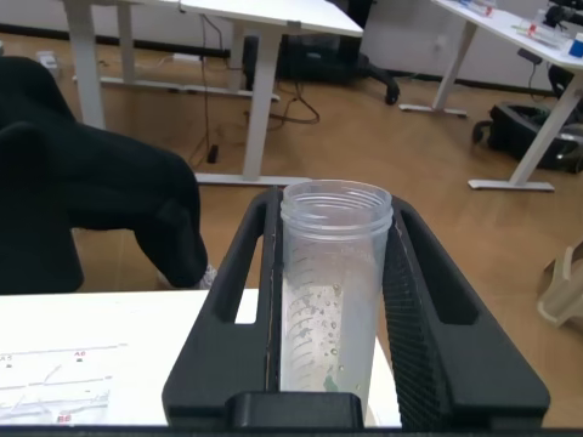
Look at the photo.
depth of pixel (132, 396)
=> I'd say 0.27 m.
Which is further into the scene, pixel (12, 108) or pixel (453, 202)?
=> Pixel (453, 202) is the more distant one.
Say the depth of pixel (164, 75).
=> 2.48 m, roughly.
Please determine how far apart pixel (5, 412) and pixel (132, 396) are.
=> Approximately 0.07 m.
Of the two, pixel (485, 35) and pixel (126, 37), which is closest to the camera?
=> The closer one is pixel (126, 37).
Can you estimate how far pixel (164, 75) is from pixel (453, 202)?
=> It's about 1.87 m.
